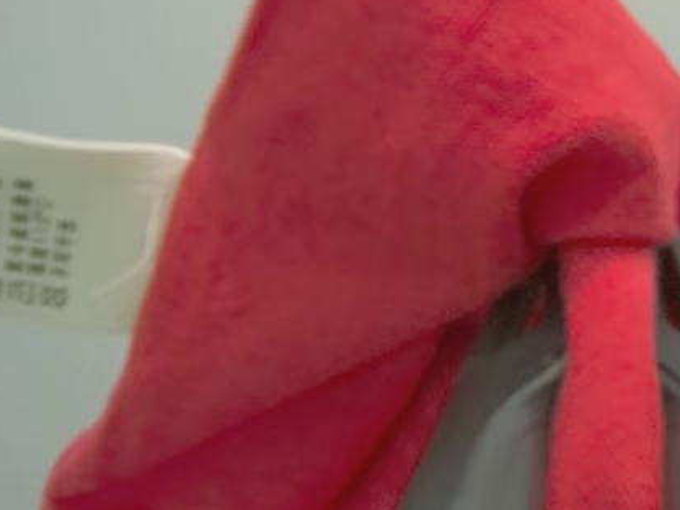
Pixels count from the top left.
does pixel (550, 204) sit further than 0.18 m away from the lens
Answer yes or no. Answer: No.
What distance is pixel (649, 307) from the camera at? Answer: 0.073 m.
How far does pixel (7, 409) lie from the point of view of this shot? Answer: 0.576 m.
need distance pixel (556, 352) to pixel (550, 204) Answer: 0.015 m.
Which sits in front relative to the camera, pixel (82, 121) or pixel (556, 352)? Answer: Pixel (556, 352).
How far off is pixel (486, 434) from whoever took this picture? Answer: 0.071 m.
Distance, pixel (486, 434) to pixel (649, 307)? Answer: 0.020 m.
